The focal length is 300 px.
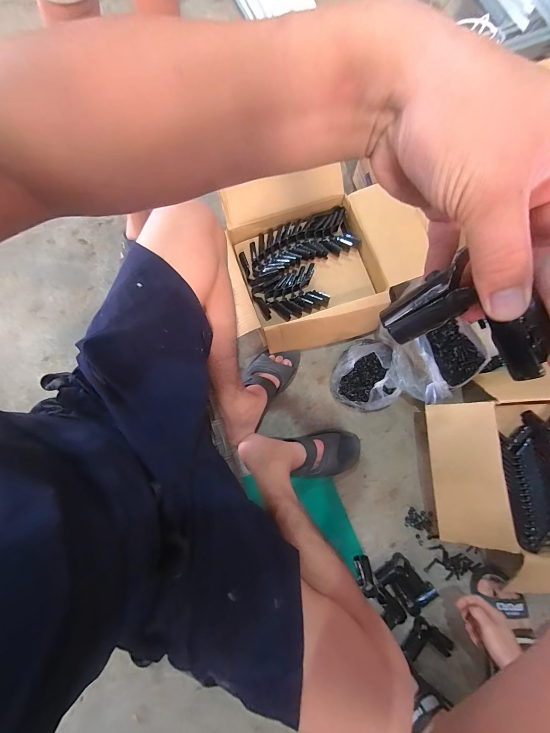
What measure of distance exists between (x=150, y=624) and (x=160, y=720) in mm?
555

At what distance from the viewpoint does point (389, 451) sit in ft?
2.447

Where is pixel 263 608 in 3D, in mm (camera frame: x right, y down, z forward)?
(-14, 308, 370)

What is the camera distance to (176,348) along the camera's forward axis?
1.561ft

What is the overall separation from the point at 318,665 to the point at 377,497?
43.3cm

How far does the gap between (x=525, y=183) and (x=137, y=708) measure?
43.35 inches

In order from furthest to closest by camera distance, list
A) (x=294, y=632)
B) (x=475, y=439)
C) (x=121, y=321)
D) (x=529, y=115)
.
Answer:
1. (x=475, y=439)
2. (x=121, y=321)
3. (x=294, y=632)
4. (x=529, y=115)

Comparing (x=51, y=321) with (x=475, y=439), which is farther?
(x=51, y=321)

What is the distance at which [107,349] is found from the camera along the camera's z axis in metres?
0.449

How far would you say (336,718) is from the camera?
12.39 inches

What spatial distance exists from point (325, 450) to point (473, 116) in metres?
0.666

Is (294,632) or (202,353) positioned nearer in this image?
(294,632)

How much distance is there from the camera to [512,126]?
126 mm

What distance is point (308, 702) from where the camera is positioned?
32.3 cm

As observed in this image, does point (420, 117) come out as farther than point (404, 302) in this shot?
No

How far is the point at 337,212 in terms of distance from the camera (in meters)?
0.767

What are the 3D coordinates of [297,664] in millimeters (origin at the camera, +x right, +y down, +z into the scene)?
(25, 337, 326)

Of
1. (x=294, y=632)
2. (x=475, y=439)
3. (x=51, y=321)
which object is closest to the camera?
(x=294, y=632)

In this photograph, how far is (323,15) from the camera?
0.140 meters

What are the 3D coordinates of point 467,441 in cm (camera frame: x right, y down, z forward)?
(42.3, 16.6, 64.2)

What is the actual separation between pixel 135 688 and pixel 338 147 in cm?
106.9

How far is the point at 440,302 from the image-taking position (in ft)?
0.611

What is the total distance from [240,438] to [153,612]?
1.104ft
